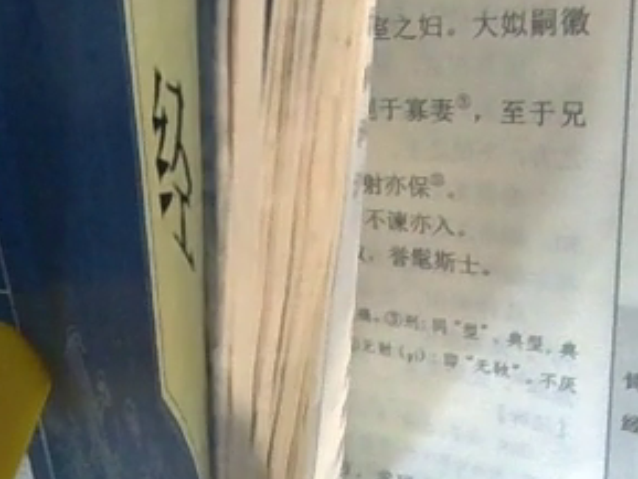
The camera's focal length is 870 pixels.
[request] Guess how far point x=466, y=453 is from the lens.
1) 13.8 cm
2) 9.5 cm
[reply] 1) 13.8 cm
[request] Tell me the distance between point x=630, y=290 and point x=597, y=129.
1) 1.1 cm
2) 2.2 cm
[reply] 2) 2.2 cm
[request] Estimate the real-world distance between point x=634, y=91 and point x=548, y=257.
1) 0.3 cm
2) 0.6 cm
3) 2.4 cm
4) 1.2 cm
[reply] 3) 2.4 cm
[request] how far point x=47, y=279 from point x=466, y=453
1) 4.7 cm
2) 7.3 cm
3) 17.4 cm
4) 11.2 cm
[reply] 2) 7.3 cm
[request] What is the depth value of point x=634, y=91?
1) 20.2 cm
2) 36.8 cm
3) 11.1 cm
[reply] 3) 11.1 cm
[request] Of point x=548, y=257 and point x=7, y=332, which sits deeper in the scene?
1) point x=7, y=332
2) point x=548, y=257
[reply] 1) point x=7, y=332
